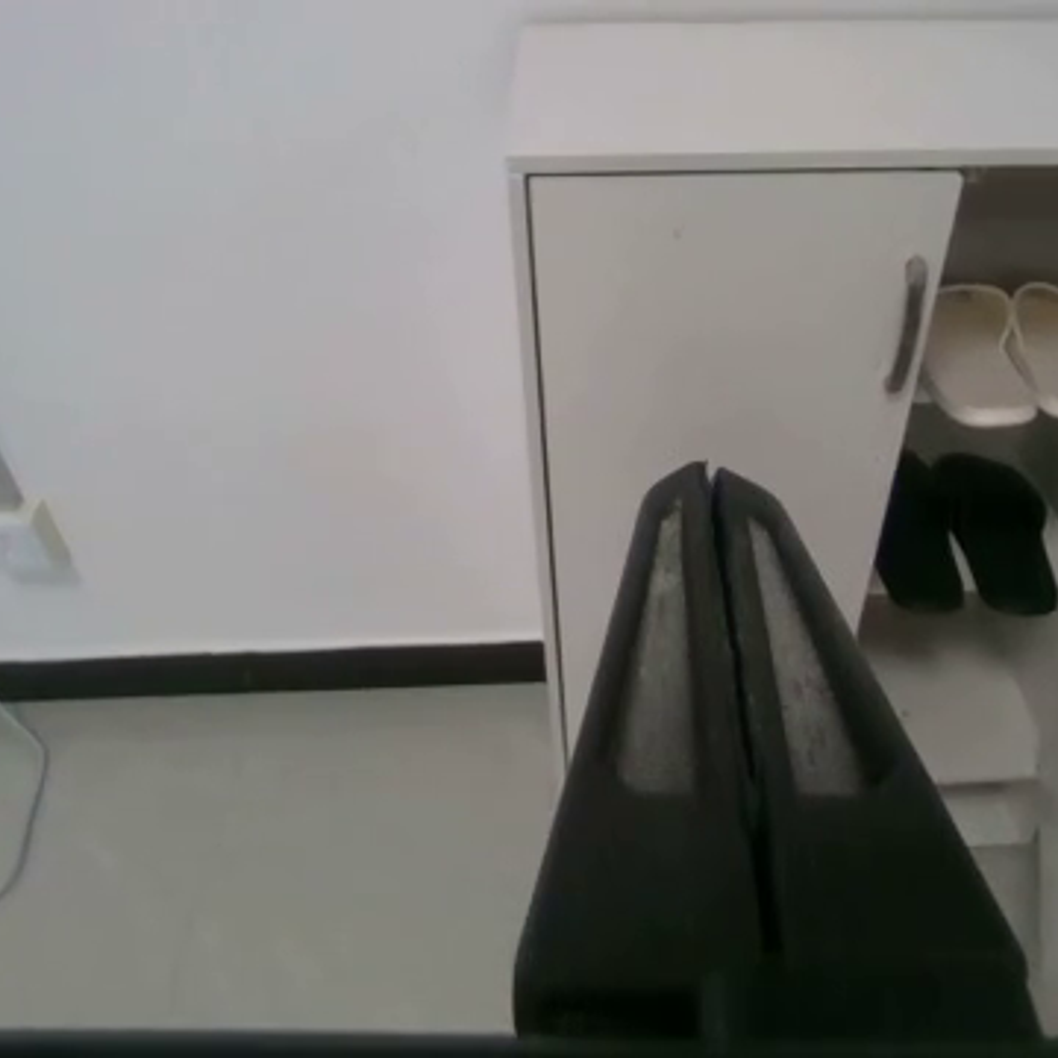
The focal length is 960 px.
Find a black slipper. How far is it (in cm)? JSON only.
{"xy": [983, 489], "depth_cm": 85.3}
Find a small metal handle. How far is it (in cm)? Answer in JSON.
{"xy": [918, 265], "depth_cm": 52.4}
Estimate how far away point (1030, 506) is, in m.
0.833
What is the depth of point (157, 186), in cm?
72.7
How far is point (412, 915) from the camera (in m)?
0.929
